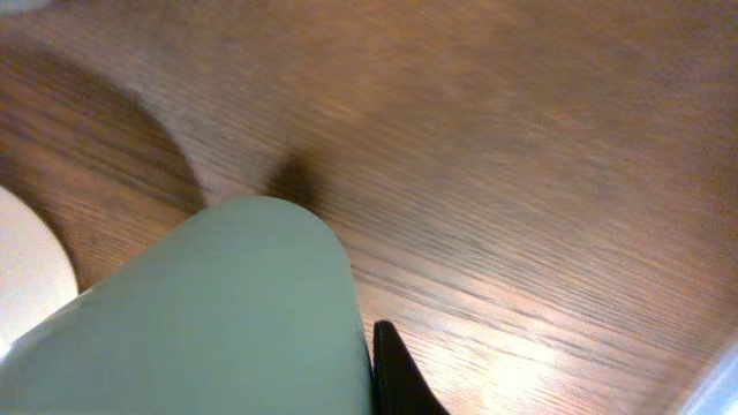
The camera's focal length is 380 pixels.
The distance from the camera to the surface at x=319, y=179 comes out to 0.138 m.
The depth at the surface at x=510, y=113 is 0.129 m.
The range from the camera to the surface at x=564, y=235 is 0.145 m.
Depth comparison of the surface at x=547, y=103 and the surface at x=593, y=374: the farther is the surface at x=593, y=374.
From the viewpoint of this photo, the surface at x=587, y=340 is 0.162 m away.
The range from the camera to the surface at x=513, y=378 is 0.170 m.
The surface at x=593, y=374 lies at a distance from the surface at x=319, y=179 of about 0.151 m.
